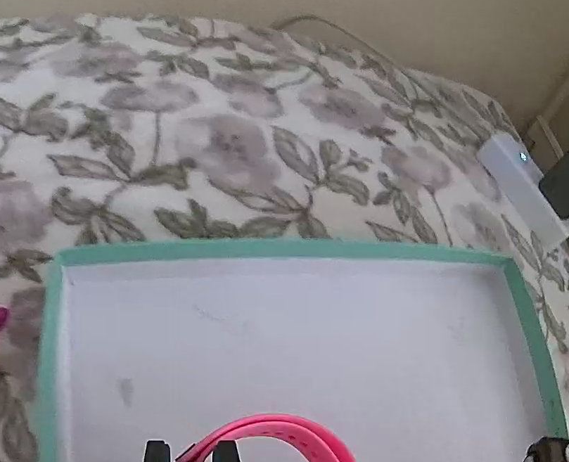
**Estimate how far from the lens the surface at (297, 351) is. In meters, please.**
0.220 m

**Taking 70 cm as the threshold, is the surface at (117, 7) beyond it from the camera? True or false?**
false

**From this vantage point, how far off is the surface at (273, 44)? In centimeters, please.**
40.9 cm

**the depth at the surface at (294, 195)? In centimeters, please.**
29.0 cm

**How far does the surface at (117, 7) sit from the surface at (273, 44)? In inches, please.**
6.9 in

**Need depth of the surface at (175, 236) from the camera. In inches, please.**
9.6 in

